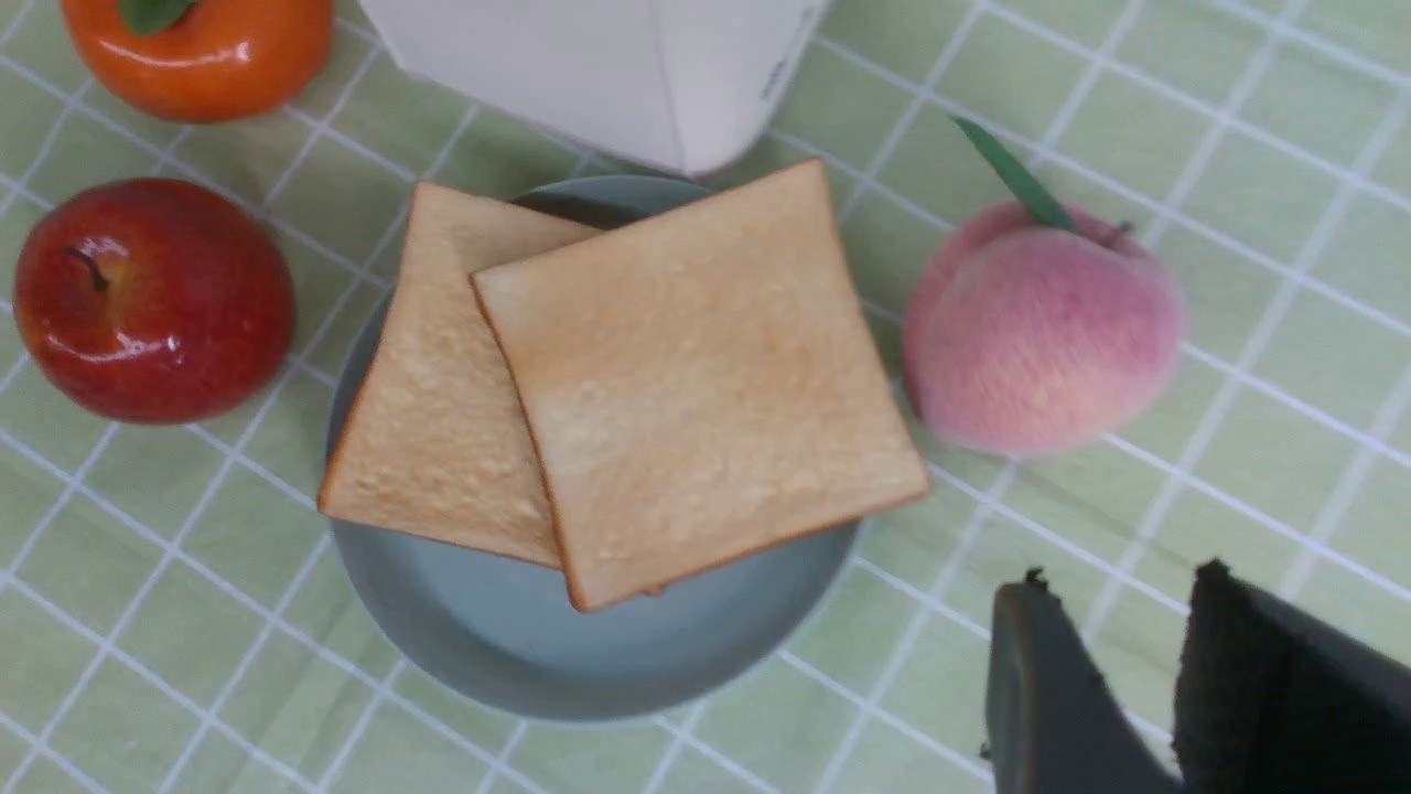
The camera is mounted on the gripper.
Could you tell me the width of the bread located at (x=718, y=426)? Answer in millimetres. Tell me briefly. Around 108 mm across.
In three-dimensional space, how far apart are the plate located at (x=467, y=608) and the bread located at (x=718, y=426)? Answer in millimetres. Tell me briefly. The distance is about 116 mm.
